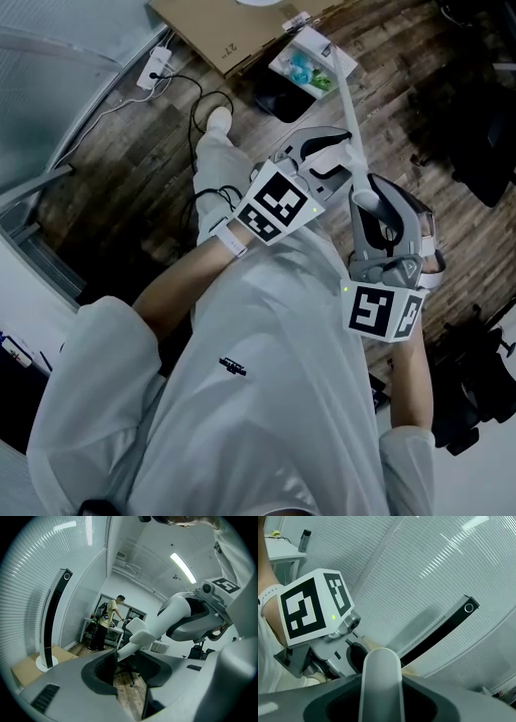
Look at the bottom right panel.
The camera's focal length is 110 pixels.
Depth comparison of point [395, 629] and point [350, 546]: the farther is point [395, 629].
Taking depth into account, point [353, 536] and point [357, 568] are 25.9 centimetres apart.
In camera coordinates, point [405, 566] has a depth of 78.9 centimetres.
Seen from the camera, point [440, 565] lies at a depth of 73.8 centimetres.
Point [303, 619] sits 10.4 centimetres from the camera.
